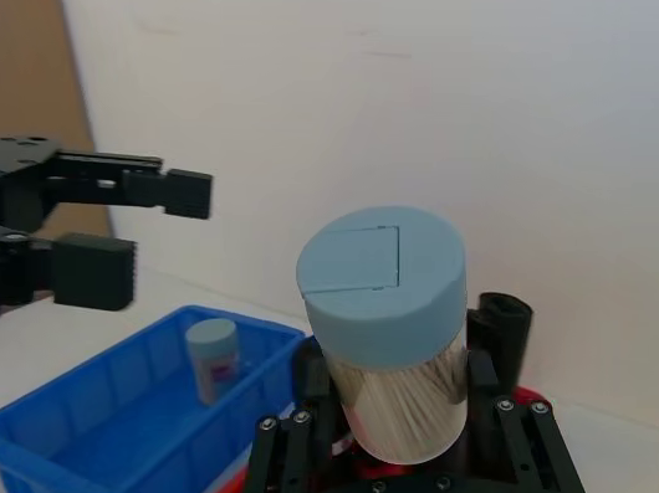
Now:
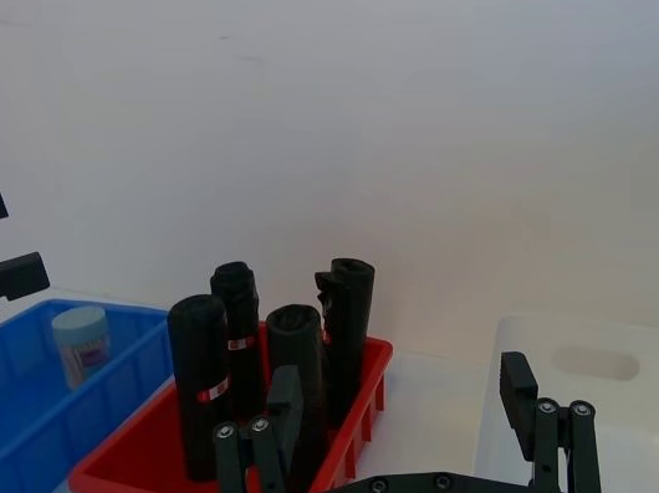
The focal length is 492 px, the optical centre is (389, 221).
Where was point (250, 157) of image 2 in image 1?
[386, 165]
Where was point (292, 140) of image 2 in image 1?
[434, 147]
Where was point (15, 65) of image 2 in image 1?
[168, 74]
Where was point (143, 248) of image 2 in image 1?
[276, 257]
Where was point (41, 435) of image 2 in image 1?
[166, 465]
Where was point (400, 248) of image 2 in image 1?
[559, 278]
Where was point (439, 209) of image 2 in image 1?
[613, 233]
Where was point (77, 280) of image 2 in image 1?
[217, 282]
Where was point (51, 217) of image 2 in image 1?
[195, 221]
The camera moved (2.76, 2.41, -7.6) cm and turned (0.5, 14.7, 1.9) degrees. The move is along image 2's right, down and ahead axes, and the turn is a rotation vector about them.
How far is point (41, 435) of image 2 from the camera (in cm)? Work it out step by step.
Match in image 1: (166, 465)
Lens distortion: small
Corrected for the turn = (166, 465) rotated by (-0.5, -14.7, -1.9) degrees = (-2, 524)
Disparity in y = 524 − 435 = 89 px
Pixels from centre = 524 − 221 = 303 px
Depth = (focal length × move down − pixels from centre × move ahead) / disparity = (492 × 2.41 − 303 × (-7.6)) / 89 = (1185.72 − (-2302.8)) / 89 = 3488.52 / 89 = 39.2 cm
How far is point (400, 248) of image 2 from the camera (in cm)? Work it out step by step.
Match in image 1: (559, 278)
Lens distortion: small
Corrected for the turn = (559, 278) rotated by (-0.5, -14.7, -1.9) degrees = (428, 276)
Disparity in x = 428 − 400 = 28 px
Pixels from centre = 428 − 389 = 39 px
Depth = (focal length × move right − pixels from centre × move ahead) / disparity = (492 × 2.76 − 39 × (-7.6)) / 28 = (1357.92 − (-296.4)) / 28 = 1654.32 / 28 = 59.1 cm
